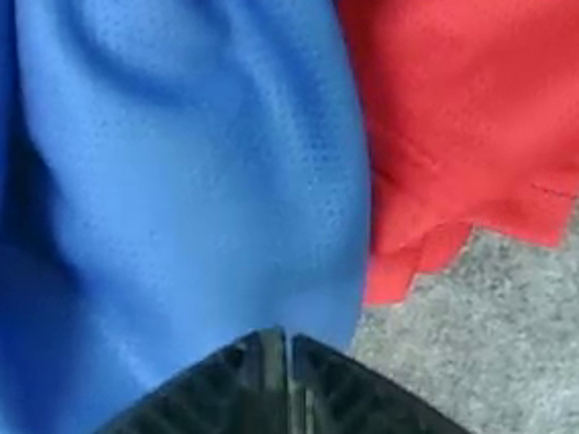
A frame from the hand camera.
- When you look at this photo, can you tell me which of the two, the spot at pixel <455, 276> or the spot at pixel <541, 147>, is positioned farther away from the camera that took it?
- The spot at pixel <455, 276> is the more distant one.
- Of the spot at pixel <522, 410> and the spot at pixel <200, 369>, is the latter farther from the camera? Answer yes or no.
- No.
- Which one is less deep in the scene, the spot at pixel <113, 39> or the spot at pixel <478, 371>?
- I'd say the spot at pixel <113, 39>.
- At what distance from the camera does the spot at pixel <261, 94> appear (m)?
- Roughly 0.130m.
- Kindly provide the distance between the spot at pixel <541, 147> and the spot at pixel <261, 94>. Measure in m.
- My estimate is 0.046m.
